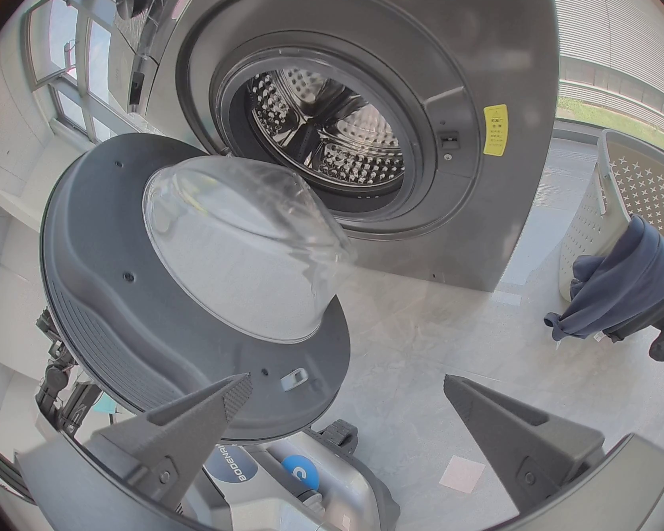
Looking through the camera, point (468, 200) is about 9.0 inches away.
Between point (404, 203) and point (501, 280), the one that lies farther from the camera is point (501, 280).
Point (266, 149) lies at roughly 14.8 inches from the camera.
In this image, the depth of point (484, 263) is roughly 13.4 inches.
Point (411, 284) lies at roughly 23.6 inches from the camera.
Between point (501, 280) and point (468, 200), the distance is 15.2 inches.
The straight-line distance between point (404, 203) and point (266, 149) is 11.4 inches.
